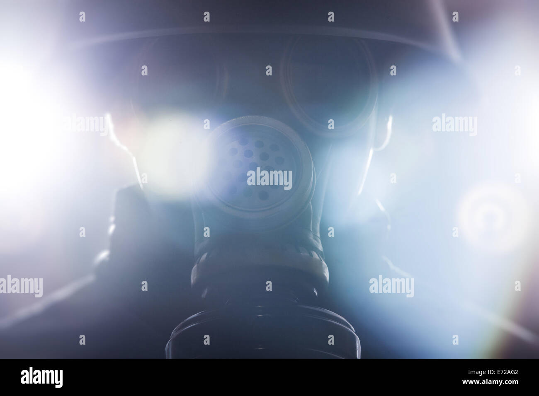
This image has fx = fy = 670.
| the gas mask at column 268, row 181 real width | 16.3 cm |
